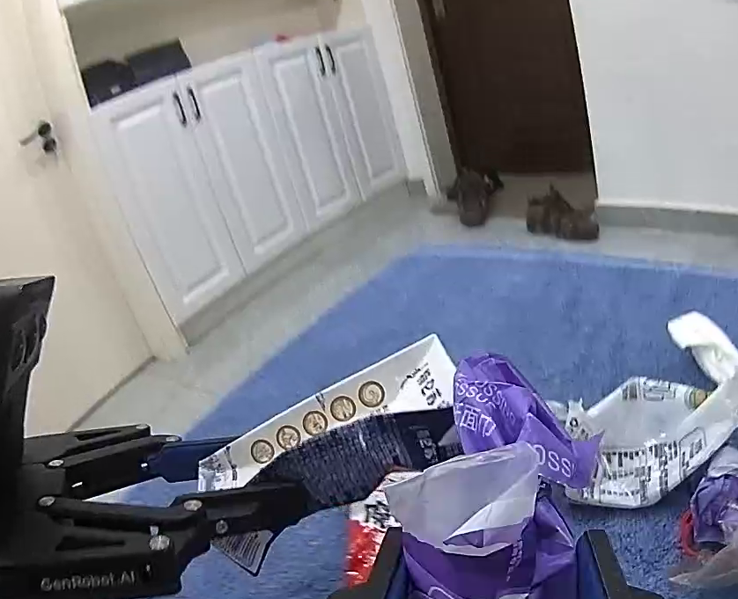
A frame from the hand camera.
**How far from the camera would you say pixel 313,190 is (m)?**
2.38

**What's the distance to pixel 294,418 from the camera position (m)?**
0.22

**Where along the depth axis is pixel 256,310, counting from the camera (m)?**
2.08

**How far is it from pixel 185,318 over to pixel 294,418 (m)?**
1.87

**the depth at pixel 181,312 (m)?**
1.95

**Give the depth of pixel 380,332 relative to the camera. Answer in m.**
0.51

